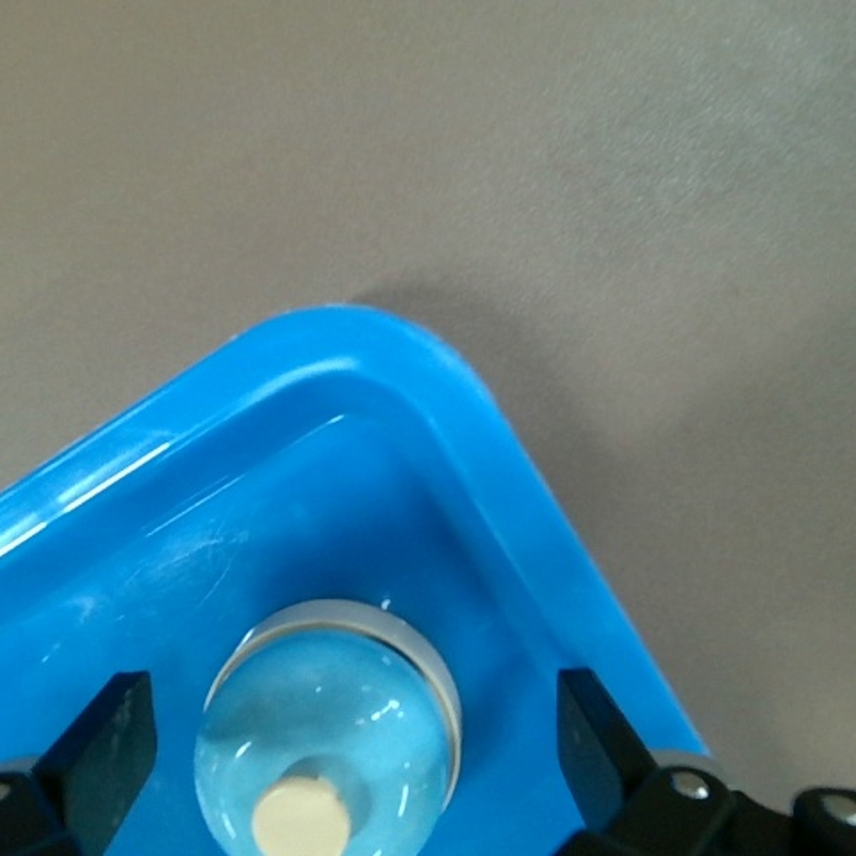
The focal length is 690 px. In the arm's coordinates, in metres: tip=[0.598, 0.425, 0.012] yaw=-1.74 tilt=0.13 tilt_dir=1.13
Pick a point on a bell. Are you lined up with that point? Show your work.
Bell: at (330, 726)
Where the gripper would land: (354, 682)
Gap right in the picture ≈ -0.001 m
Gap up in the picture ≈ 0.000 m
Picture right, in the arm's axes = (cos(yaw), sin(yaw)) = (cos(-1.74), sin(-1.74)) = (-0.168, -0.986)
Picture up, in the arm's axes = (-sin(yaw), cos(yaw)) = (0.986, -0.168)
Move = gap right × picture right + gap up × picture up = -0.001 × (-0.168, -0.986) + 0.000 × (0.986, -0.168) = (0.000, 0.001) m
New position = tip + move = (0.598, 0.425) + (0.000, 0.001) = (0.598, 0.426) m
Length of the move = √(0.000² + 0.001²) = 0.001 m
Lined up (within 0.02 m)? 0.001 < 0.02, so yes
